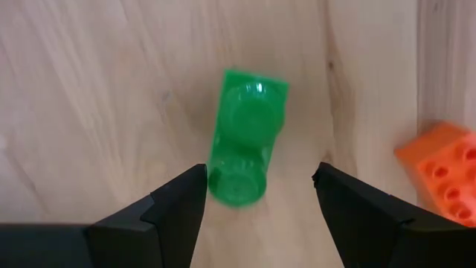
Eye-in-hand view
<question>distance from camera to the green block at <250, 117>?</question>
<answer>104 millimetres</answer>
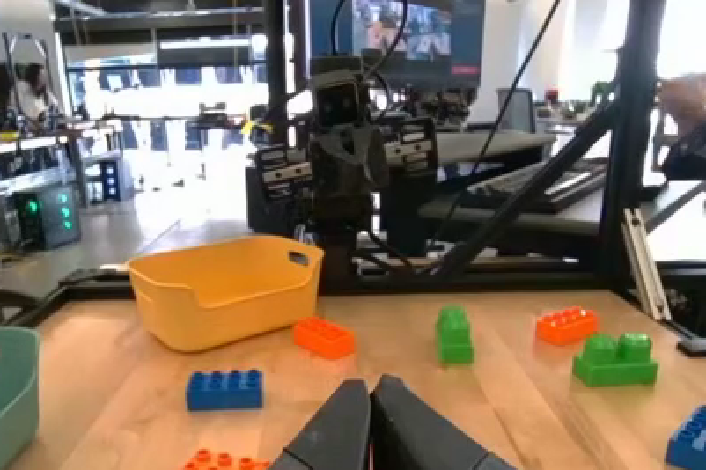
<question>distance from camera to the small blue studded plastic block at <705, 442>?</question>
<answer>377 millimetres</answer>
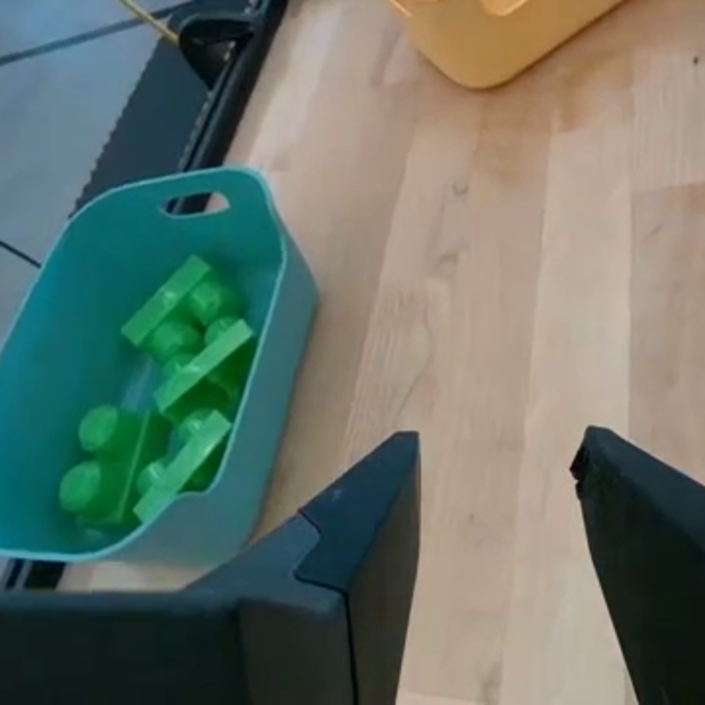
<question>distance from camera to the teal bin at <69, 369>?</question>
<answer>351 millimetres</answer>
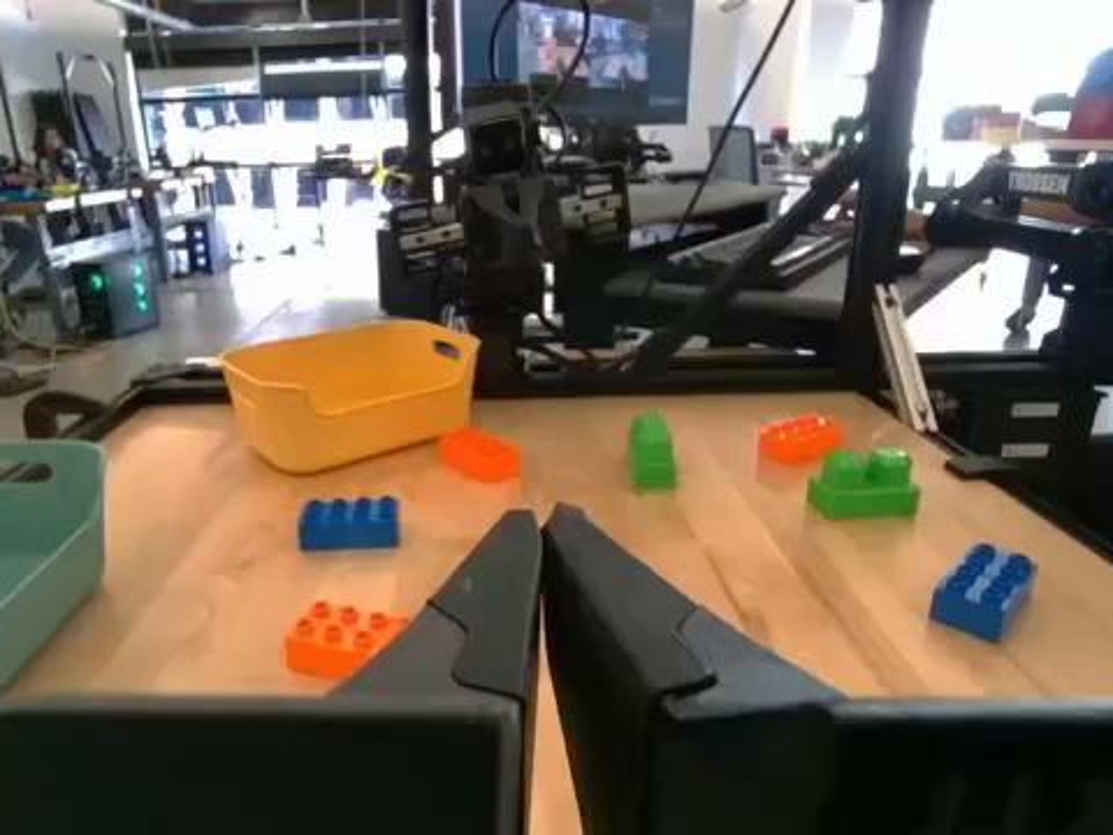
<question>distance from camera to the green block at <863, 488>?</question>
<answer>500 millimetres</answer>
